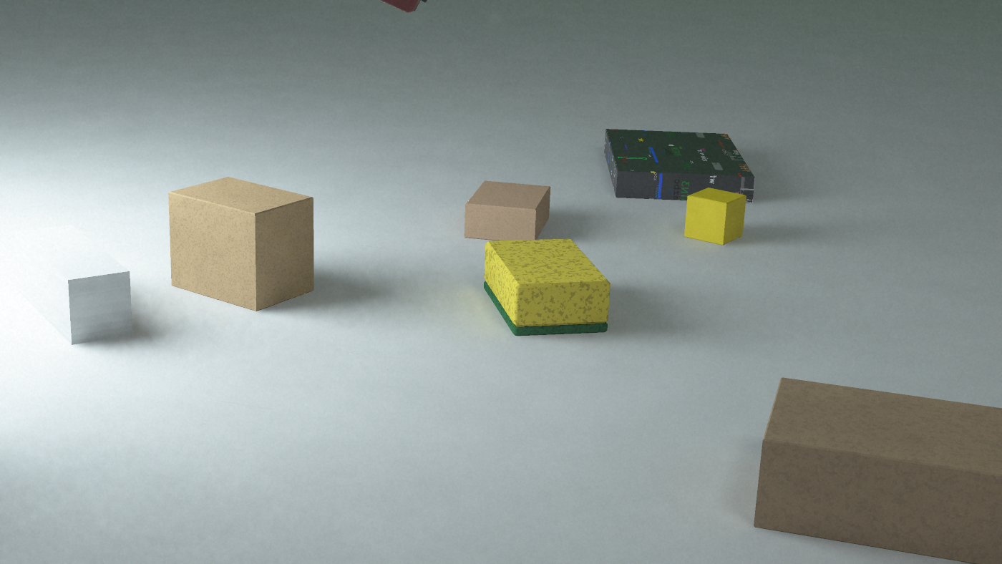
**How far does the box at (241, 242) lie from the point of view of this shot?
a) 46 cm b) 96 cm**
b) 96 cm

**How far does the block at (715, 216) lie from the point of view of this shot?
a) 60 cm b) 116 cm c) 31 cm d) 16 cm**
b) 116 cm

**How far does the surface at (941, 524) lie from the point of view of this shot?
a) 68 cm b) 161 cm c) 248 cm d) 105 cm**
a) 68 cm

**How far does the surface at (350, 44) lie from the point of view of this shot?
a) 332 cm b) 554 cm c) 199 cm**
c) 199 cm

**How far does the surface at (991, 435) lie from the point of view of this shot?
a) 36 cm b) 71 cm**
b) 71 cm

